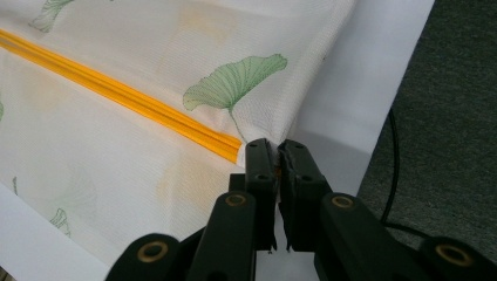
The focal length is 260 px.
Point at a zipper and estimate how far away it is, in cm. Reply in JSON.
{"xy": [128, 100], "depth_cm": 15.6}
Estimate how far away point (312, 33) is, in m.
0.112
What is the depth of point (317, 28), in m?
0.112
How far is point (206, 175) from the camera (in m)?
0.118
